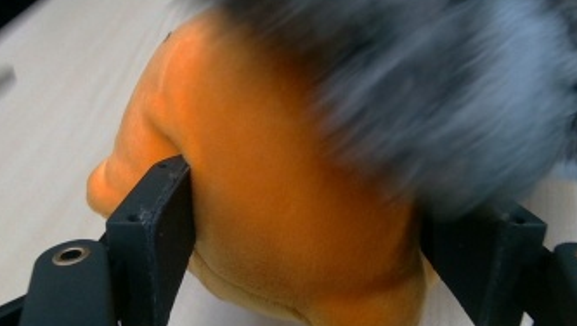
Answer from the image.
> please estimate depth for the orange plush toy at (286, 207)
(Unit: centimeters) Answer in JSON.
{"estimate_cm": 8.0}
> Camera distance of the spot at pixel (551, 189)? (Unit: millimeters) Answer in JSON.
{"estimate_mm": 185}
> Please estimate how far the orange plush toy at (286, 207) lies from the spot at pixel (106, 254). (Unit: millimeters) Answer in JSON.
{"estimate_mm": 36}
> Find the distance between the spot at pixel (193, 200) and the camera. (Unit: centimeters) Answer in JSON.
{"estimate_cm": 8.9}
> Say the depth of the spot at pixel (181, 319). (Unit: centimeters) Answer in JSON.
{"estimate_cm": 18.1}
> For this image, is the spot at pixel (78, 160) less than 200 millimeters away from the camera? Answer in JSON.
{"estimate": false}
